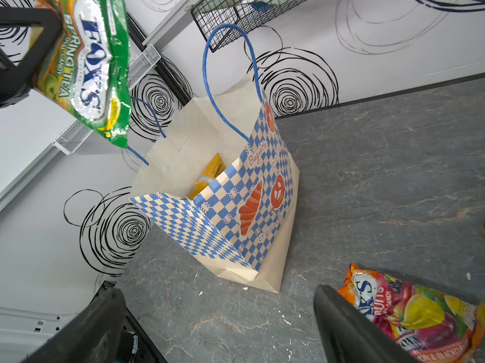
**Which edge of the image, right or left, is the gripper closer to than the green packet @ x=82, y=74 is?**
right

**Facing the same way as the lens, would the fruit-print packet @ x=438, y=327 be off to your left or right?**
right

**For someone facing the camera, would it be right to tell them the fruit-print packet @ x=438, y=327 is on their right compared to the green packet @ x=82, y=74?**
no

